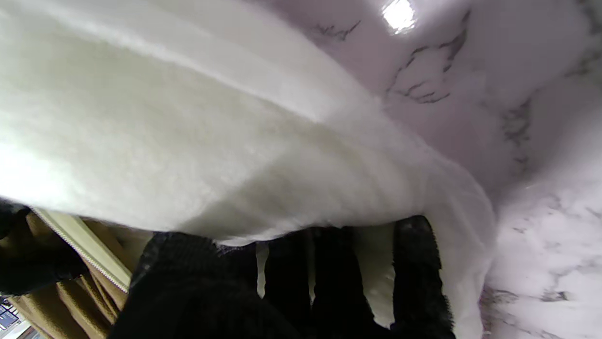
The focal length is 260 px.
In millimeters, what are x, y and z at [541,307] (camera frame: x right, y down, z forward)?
(141, 81, 150)

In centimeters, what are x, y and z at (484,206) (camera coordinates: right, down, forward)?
(8.0, 1.6, 11.5)

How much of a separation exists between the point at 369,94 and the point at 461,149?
4.8 centimetres

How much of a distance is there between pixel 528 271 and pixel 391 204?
108 millimetres

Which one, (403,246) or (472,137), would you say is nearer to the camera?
(403,246)

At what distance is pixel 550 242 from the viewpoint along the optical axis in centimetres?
12.7

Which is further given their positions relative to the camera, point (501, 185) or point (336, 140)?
point (501, 185)

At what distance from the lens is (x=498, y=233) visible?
0.426 feet

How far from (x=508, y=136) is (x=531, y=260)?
0.076m

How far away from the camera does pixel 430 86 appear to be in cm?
11.1

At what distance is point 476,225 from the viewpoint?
0.366ft

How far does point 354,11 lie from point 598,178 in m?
0.118

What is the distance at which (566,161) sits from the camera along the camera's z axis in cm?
10.6

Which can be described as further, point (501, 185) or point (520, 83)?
point (501, 185)

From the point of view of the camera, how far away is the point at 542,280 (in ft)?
0.459

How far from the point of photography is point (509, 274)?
146 mm

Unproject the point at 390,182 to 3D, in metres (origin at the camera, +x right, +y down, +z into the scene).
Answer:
(0.032, 0.005, 0.095)

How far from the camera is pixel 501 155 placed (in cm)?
11.4

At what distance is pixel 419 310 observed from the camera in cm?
8.0

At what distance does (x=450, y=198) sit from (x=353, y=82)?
0.062 m

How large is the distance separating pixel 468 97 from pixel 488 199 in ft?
0.152
